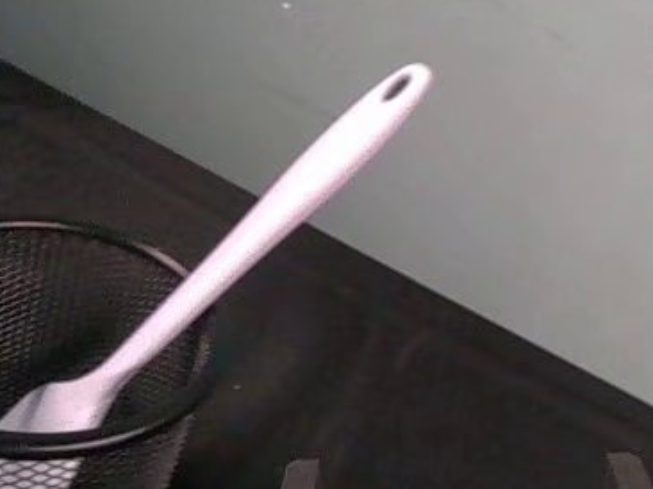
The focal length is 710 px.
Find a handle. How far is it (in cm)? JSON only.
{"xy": [357, 134], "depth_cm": 19.9}
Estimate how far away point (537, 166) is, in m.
0.725
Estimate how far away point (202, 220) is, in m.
0.416
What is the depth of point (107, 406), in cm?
21.3
